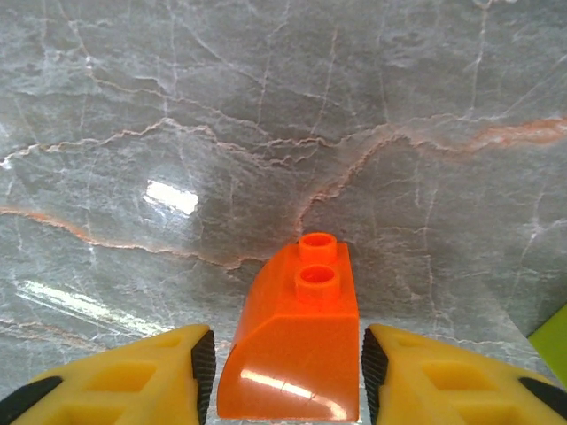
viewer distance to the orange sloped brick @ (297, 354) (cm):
6.8
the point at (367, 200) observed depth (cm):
8.9
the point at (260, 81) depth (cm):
8.1
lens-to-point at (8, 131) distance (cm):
9.1
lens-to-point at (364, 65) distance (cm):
7.8
